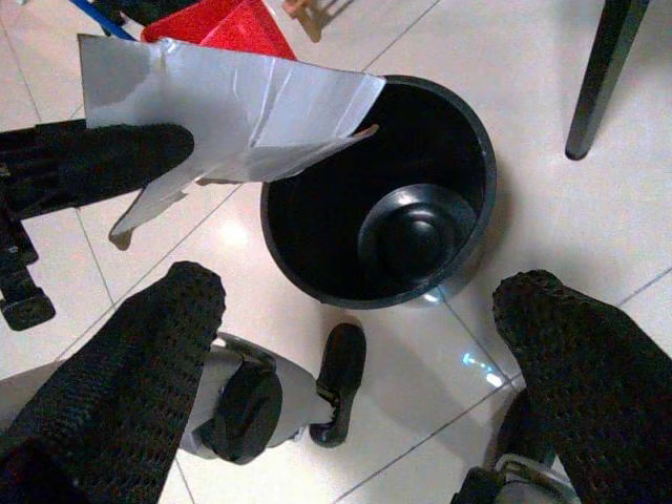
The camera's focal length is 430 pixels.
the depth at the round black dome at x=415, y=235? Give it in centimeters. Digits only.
65.5
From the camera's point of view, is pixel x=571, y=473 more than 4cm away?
yes
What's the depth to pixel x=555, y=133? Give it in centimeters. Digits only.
60.2
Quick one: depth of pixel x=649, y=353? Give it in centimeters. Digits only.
6.5
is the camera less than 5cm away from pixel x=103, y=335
no
